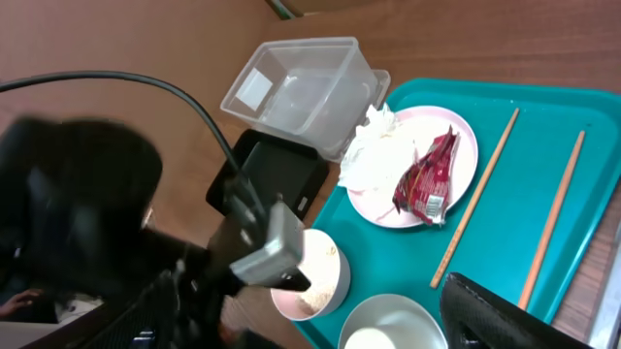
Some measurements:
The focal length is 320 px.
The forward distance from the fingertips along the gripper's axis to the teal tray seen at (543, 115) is 28.8 cm.
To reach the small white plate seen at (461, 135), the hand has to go right.
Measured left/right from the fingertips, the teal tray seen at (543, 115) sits 27.3 cm to the right.
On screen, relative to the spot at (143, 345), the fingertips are higher.
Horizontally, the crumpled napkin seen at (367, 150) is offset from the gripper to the right.
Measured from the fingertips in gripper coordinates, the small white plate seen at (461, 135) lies 19.6 cm to the right, 5.2 cm down and 31.8 cm forward.
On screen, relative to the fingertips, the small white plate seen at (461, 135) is higher.
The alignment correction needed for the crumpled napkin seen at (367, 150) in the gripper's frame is 8.5 cm to the right and 9.2 cm down.
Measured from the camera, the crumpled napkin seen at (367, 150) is 46.4 cm away.
